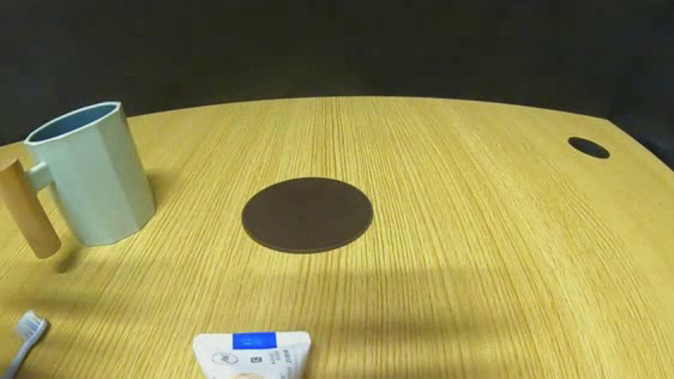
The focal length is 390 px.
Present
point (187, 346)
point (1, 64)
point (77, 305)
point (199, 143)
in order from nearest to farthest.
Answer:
point (187, 346) < point (77, 305) < point (199, 143) < point (1, 64)

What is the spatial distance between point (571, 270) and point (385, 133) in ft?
0.773

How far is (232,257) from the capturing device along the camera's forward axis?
0.227 m

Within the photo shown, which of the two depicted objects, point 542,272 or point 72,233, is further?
point 72,233

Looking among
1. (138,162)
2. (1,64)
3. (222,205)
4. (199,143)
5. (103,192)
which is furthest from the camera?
(1,64)

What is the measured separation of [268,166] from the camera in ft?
1.096

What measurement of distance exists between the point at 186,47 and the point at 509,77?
42.5 centimetres

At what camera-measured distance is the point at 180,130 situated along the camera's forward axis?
1.431 feet

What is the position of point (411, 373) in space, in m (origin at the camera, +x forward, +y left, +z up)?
(0.154, -0.038, -0.091)

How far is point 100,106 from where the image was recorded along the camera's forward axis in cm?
24.8

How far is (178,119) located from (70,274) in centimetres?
31.3

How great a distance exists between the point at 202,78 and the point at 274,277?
0.391 metres

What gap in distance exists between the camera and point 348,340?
0.172 m

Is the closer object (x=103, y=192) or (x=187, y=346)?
(x=187, y=346)

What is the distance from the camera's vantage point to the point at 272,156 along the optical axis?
0.350 meters

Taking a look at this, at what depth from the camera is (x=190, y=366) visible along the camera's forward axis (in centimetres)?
15.5

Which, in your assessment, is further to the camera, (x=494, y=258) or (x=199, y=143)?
(x=199, y=143)

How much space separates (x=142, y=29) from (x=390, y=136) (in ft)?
1.171

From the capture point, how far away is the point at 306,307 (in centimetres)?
19.1

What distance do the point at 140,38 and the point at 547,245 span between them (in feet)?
1.720

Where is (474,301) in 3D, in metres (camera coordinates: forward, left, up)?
(0.192, -0.077, -0.064)

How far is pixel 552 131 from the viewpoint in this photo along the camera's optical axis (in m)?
0.420

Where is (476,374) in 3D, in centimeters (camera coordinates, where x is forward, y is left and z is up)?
(15.1, -7.0, -9.1)
